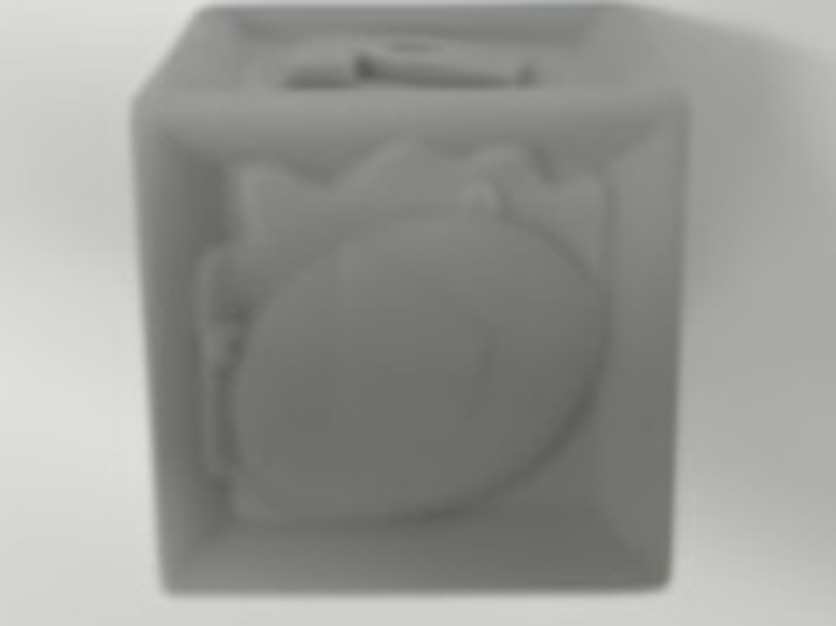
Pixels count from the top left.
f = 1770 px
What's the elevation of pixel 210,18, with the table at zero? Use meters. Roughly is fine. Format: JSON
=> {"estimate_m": 0.00}
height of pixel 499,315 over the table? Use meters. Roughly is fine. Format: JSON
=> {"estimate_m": 0.05}
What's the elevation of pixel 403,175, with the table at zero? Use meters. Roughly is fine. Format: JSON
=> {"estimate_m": 0.05}
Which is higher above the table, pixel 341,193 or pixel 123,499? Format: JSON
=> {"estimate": "pixel 341,193"}
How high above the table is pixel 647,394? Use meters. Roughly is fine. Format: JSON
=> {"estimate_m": 0.05}
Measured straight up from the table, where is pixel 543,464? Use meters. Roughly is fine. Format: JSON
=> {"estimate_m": 0.05}
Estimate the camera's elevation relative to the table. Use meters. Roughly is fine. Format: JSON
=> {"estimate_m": 0.22}
